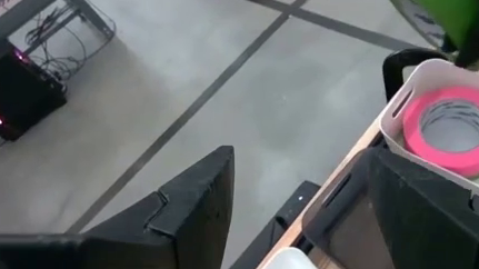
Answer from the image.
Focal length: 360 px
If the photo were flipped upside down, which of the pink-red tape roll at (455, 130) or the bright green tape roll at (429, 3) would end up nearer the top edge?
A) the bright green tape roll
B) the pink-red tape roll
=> B) the pink-red tape roll
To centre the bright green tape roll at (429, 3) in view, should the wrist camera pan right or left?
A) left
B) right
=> B) right
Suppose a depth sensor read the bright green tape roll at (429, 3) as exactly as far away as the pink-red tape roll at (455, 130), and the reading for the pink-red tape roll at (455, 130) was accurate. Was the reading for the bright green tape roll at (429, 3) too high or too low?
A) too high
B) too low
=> A) too high
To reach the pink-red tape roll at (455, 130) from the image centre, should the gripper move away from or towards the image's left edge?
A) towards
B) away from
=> B) away from
